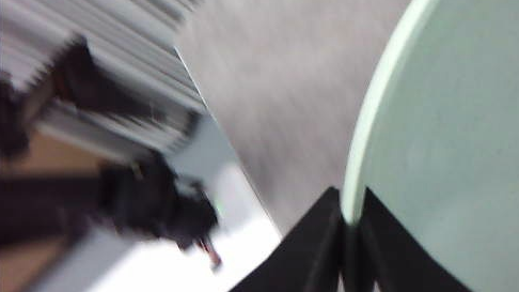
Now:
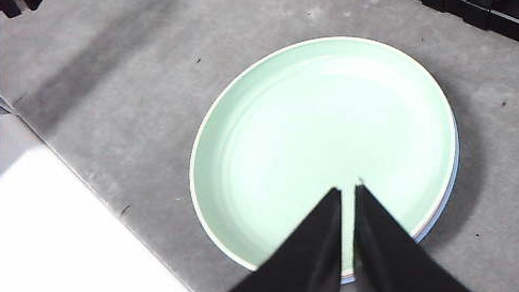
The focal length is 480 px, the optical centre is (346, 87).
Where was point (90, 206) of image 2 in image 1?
out of view
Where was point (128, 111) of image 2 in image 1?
hidden
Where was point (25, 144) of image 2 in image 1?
[250, 207]
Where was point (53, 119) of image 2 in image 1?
[272, 188]
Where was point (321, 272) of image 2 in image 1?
on the gripper
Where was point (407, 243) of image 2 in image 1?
on the gripper
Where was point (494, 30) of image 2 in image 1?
out of view
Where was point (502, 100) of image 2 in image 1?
out of view
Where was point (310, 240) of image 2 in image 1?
on the gripper
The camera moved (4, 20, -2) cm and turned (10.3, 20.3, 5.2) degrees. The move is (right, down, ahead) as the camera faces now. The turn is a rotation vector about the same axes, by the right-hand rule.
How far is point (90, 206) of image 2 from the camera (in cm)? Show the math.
In image 1: out of view, so can't triangulate
Depth by eye ≈ 43.0 cm
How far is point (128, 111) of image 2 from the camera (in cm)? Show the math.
In image 1: hidden, so can't triangulate
Depth by eye ≈ 47.9 cm
